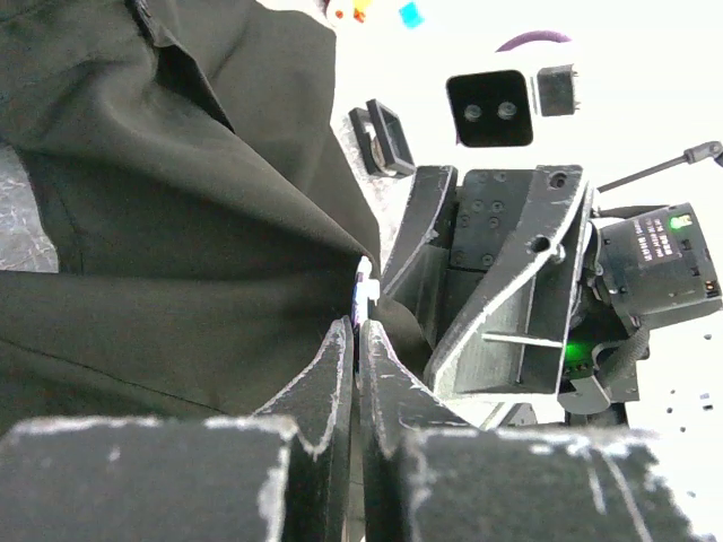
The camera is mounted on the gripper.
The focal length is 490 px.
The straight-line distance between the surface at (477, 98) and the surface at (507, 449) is 24.0 centimeters.
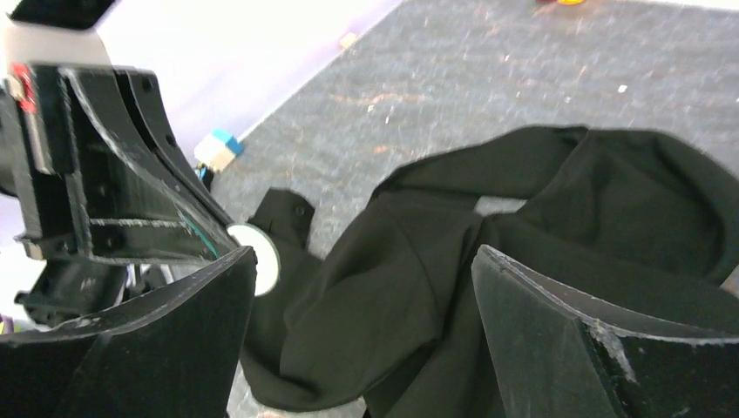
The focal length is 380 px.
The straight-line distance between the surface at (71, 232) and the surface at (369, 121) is 42.0 centimeters.
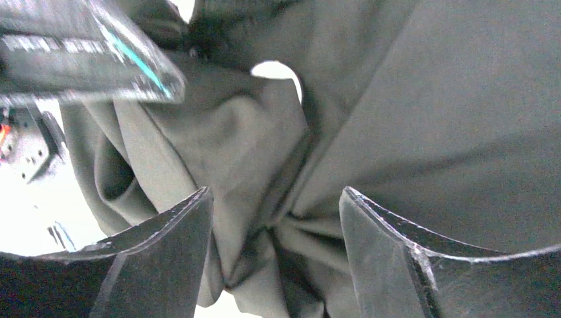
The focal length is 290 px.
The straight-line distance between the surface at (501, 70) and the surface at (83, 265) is 17.7 centimeters.
